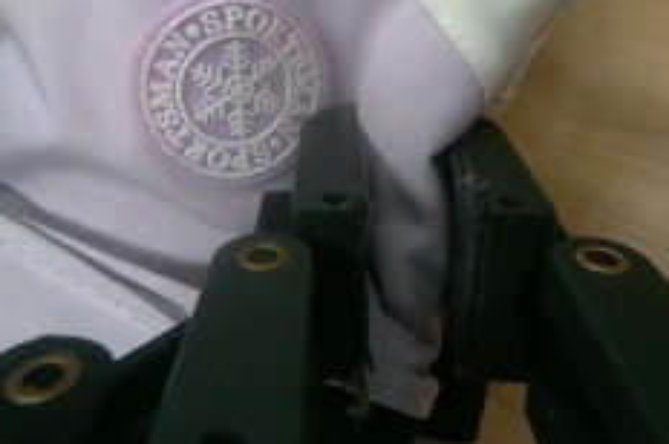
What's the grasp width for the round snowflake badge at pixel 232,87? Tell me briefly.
Around 2.3 cm, I'd say.
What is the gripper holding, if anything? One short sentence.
It is holding a fold of pale lilac fabric between its jaws.
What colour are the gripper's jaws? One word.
Black
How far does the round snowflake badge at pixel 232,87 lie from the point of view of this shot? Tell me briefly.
It's 8.7 cm away.
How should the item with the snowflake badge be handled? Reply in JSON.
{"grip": "gentle but firm", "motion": "lift slowly", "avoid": "snagging or tearing it"}
